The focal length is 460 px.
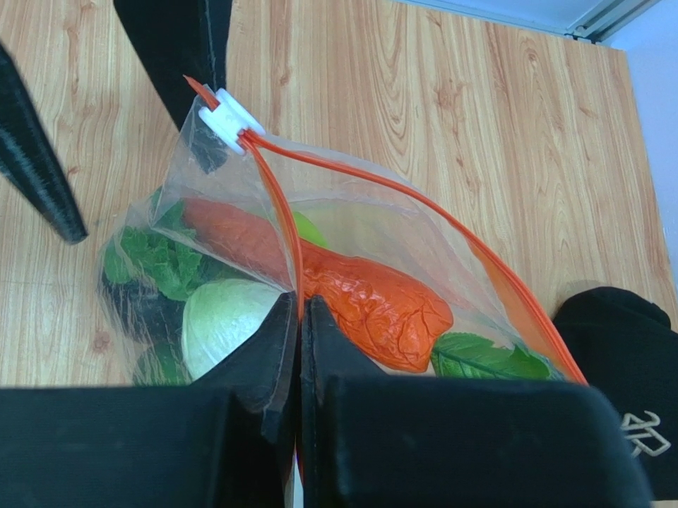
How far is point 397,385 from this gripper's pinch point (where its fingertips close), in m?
0.116

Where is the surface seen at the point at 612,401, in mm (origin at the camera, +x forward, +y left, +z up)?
(376, -214, -116)

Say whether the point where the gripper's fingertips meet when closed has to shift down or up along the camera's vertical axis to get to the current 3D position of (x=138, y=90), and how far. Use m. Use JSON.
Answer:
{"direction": "up", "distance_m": 0.151}

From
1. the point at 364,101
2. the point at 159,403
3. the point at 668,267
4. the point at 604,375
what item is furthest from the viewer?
the point at 668,267

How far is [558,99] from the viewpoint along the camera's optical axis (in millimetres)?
535

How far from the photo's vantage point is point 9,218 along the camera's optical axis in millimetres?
303

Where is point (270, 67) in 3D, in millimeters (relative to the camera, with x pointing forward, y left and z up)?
(408, 62, 170)

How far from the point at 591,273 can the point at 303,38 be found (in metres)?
0.377

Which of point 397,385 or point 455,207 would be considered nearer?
point 397,385

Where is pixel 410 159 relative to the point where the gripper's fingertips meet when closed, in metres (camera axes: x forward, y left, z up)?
(0.293, -0.081, 0.107)

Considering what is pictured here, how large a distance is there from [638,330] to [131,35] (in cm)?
42.1

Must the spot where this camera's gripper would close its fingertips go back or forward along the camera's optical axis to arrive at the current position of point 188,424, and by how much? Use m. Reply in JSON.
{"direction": "back", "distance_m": 0.117}

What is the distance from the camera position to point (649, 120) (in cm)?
57.0

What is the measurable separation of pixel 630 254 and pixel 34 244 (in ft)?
1.887

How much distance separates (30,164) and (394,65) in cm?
41.3

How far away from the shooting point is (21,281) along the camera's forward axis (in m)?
0.298

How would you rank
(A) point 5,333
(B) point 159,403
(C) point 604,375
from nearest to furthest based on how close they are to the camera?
(B) point 159,403
(A) point 5,333
(C) point 604,375

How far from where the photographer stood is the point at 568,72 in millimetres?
552

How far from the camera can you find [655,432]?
14.26 inches

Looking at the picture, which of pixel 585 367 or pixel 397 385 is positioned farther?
pixel 585 367

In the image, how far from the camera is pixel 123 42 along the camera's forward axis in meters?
0.362

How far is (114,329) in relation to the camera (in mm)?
315

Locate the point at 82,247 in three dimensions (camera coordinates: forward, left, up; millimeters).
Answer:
(318, 188, 5)

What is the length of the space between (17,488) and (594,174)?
59.5 centimetres

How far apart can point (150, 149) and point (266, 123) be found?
0.102 metres

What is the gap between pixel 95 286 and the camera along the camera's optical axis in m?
0.315

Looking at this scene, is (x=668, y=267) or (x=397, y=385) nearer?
(x=397, y=385)
